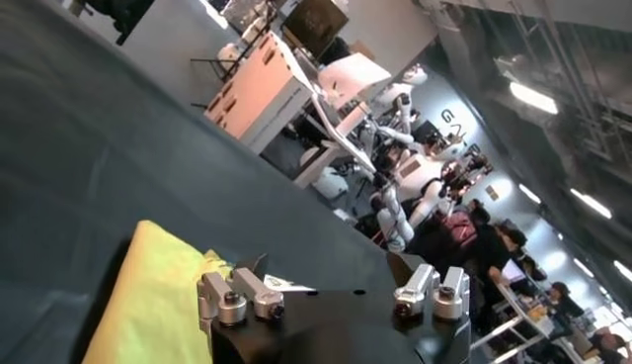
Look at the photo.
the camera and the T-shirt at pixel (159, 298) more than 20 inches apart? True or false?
False
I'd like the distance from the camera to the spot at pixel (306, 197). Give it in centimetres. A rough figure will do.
73 centimetres
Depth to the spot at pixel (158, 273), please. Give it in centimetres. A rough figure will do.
28 centimetres
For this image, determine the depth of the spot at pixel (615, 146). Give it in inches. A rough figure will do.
187 inches
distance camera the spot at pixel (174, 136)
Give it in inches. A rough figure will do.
19 inches
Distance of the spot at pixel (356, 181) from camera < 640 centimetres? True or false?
True
